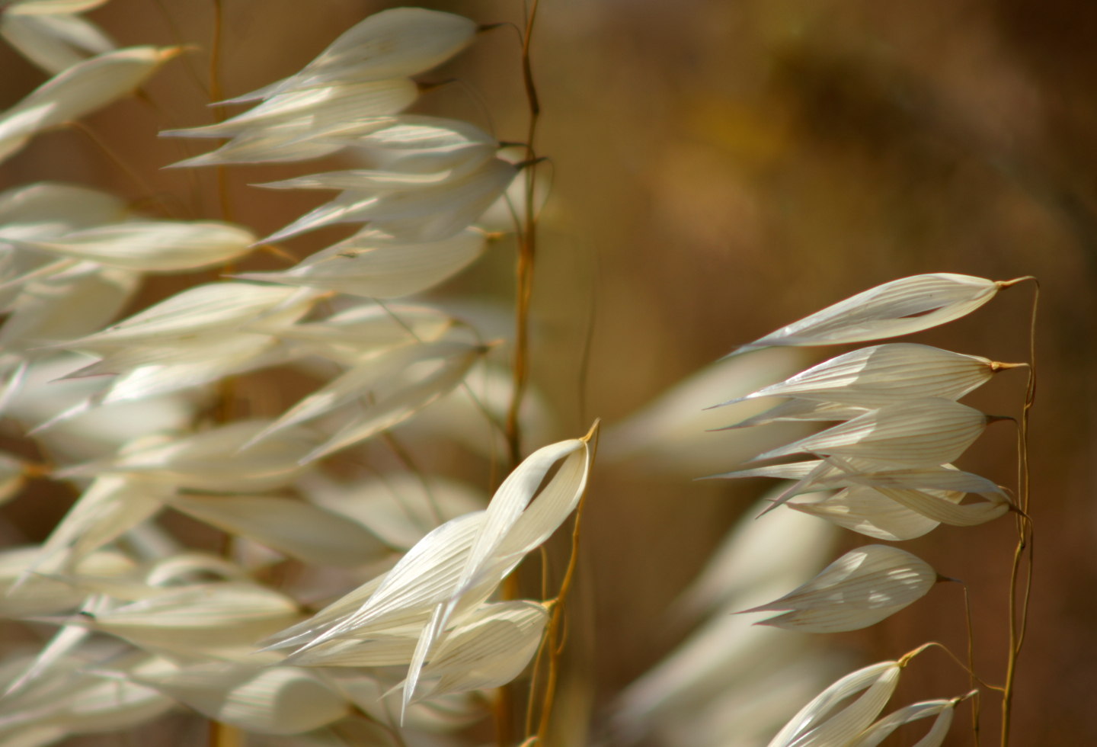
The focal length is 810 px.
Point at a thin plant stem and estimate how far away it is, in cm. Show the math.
Pixel: (563, 600)
Edges: (538, 741), (596, 420)
Size in the image = √((596 - 538)² + (741 - 420)²) = 326 px
True size ≈ 3.0 cm
Depth = focal length × true size / size in the image = 810 × 3.0 / 326 = 7.5 cm
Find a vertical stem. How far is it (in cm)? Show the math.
Pixel: (1021, 531)
Edges: (1005, 745), (1034, 277)
Size in the image = √((1034 - 1005)² + (745 - 277)²) = 469 px
True size ≈ 4.1 cm
Depth = focal length × true size / size in the image = 810 × 4.1 / 469 = 7.1 cm
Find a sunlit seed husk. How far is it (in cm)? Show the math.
Pixel: (887, 310)
Edges: (733, 352), (996, 284)
Size in the image = √((996 - 733)² + (352 - 284)²) = 272 px
True size ≈ 2.2 cm
Depth = focal length × true size / size in the image = 810 × 2.2 / 272 = 6.6 cm
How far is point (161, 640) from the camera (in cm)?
8.6
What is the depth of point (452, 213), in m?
0.077
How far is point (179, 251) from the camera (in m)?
0.091
